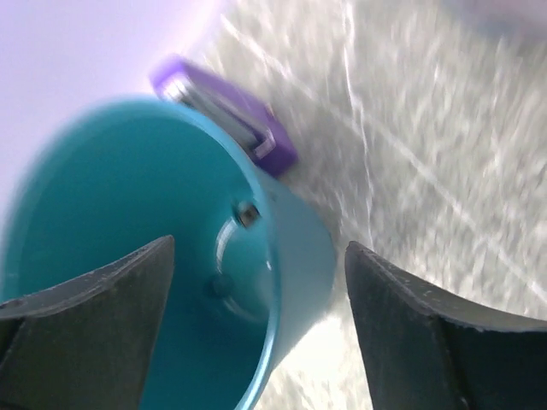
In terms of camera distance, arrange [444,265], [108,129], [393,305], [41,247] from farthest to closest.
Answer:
[444,265] → [41,247] → [108,129] → [393,305]

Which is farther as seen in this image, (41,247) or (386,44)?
(386,44)

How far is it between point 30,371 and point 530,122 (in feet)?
1.55

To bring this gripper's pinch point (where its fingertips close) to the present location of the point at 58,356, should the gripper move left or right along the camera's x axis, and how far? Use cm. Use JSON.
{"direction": "left", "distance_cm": 4.0}

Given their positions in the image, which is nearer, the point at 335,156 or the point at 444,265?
the point at 444,265

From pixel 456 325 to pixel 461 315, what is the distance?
0.037 feet

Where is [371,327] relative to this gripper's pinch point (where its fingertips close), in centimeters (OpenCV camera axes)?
(3.9, 2.3, -3.8)

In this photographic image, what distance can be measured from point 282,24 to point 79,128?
0.38 m

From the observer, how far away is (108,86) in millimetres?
506

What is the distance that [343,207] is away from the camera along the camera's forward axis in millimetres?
441

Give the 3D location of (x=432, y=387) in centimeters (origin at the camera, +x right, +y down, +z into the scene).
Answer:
(3.4, 3.9, 7.1)

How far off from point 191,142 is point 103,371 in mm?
235

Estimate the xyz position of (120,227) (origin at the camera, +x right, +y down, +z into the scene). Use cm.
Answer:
(-16.0, 2.1, 34.9)

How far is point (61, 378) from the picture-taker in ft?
0.24

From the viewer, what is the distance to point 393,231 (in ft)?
1.36

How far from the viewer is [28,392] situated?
0.07 metres

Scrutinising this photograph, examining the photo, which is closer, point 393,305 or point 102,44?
point 393,305

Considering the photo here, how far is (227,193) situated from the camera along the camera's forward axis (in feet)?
1.44

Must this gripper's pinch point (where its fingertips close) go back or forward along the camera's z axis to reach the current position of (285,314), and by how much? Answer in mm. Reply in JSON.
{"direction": "forward", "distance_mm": 45}

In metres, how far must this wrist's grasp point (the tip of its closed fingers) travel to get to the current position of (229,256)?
0.34

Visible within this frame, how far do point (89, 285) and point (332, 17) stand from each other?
19.97 inches

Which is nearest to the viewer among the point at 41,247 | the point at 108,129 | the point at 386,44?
the point at 108,129

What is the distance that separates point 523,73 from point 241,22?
0.40m

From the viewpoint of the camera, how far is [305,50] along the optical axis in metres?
0.49

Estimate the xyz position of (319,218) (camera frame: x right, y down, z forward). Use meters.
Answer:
(0.060, 0.014, 0.430)

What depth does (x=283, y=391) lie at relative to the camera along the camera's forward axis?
17.35 inches

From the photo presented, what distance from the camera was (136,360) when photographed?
0.11 meters
